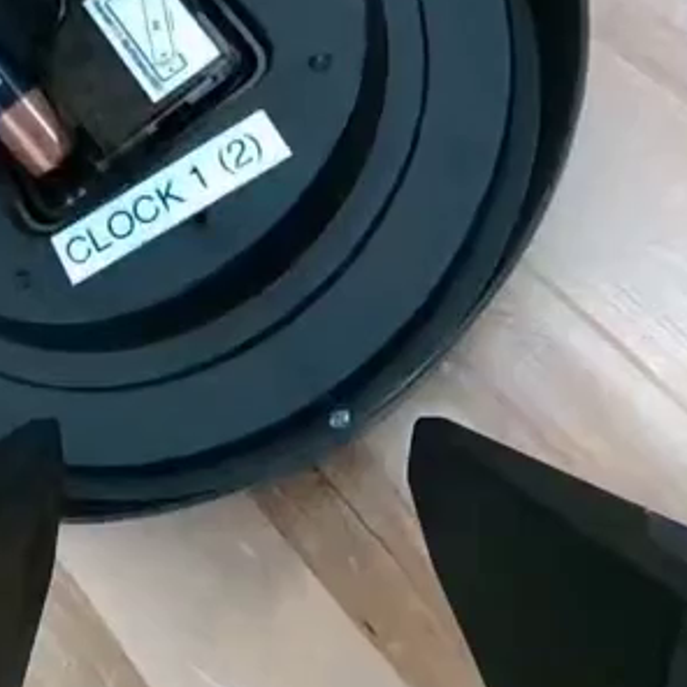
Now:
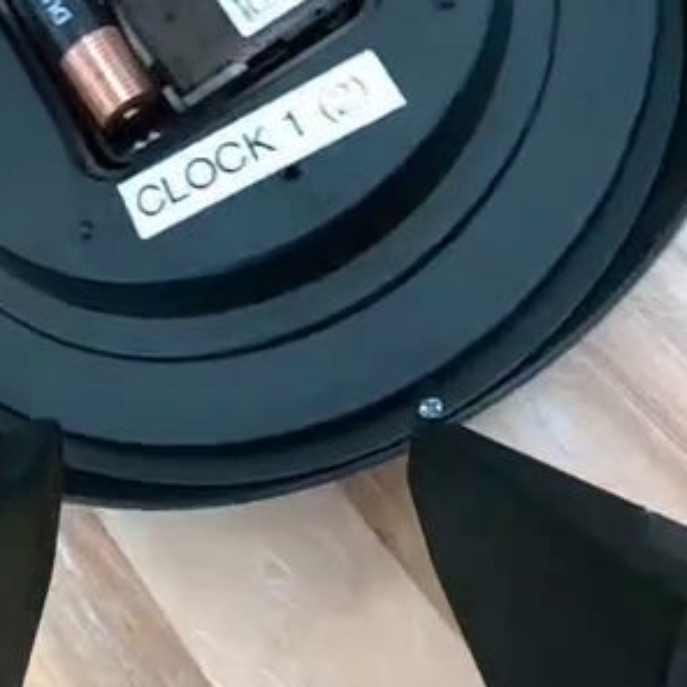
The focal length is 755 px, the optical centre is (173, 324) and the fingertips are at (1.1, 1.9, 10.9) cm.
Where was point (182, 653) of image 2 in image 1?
[114, 646]
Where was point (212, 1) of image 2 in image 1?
[126, 72]
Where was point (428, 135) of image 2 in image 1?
[313, 180]
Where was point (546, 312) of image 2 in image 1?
[432, 328]
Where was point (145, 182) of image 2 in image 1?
[73, 234]
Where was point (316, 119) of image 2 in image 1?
[218, 172]
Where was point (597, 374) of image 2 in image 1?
[465, 384]
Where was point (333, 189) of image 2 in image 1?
[237, 230]
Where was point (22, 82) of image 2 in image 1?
out of view
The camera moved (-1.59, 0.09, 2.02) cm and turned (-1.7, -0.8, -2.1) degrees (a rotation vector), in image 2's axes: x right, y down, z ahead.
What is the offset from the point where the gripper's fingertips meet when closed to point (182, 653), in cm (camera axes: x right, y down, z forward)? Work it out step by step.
Match in image 1: (114, 646)
Lens distortion: small
Without the rotation = (114, 646) rotated by (1.7, 0.8, 2.1) degrees = (114, 617)
Shift in x = 114 - 182 = -68 px
Pixels from centre = 114 - 173 = -59 px
Depth = (focal length * move right - pixels from centre * move ahead) / shift = (755 * (-1.59) - (-59) * 2.02) / (-68) = (-1200.45 - (-119.18)) / (-68) = -1081.27 / (-68) = 15.9 cm
Right of the camera = (x - centre x) * depth / focal length = (182 - 173) * 15.9 / 755 = 0.2 cm
Down from the camera = (y - centre y) * depth / focal length = (653 - 324) * 15.9 / 755 = 6.9 cm
From the fingertips = (right, down, depth) - fingertips = (0.2, 6.9, 15.9) - (1.1, 1.9, 10.9) = (-0.9, 5.0, 5.0) cm
Between the fingers? no
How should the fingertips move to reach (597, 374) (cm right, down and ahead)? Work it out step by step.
Match in image 1: (465, 384)
Lens distortion: small
Without the rotation = (465, 384) rotated by (1.7, 0.8, 2.1) degrees = (475, 373)
Shift in x = 475 - 597 = -122 px
Pixels from centre = 475 - 173 = 302 px
Depth = (focal length * move right - pixels from centre * move ahead) / shift = (755 * (-1.59) - 302 * 2.02) / (-122) = (-1200.45 - 610.04) / (-122) = -1810.49 / (-122) = 14.8 cm
Right of the camera = (x - centre x) * depth / focal length = (597 - 173) * 14.8 / 755 = 8.3 cm
Down from the camera = (y - centre y) * depth / focal length = (374 - 324) * 14.8 / 755 = 1.0 cm
From the fingertips = (right, down, depth) - fingertips = (8.3, 1.0, 14.8) - (1.1, 1.9, 10.9) = (7.2, -0.9, 3.9) cm
Between the fingers? no
